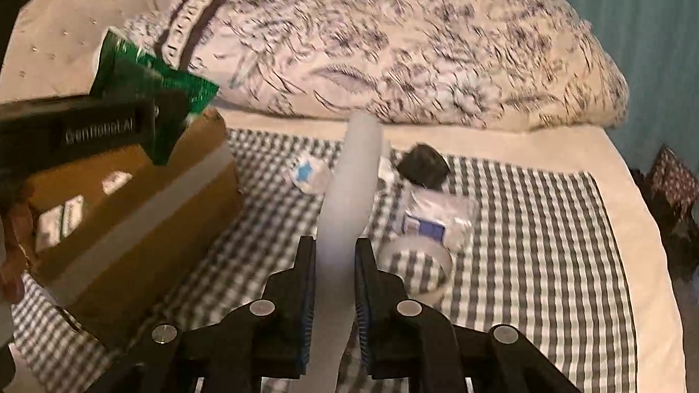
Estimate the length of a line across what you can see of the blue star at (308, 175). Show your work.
Actual size ≈ 5.1 cm
Edge pixels: (302, 192), (316, 157)
Size in the image = √((316 - 302)² + (192 - 157)²) = 38 px
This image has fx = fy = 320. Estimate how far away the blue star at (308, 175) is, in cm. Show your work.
Depth = focal length · actual size / size in the image = 320 · 5.1 / 38 = 42.9 cm
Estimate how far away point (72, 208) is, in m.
0.294
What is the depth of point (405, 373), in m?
0.066
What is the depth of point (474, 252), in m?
0.345
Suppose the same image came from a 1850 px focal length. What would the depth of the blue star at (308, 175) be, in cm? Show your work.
Depth = focal length · actual size / size in the image = 1850 · 5.1 / 38 = 248.3 cm
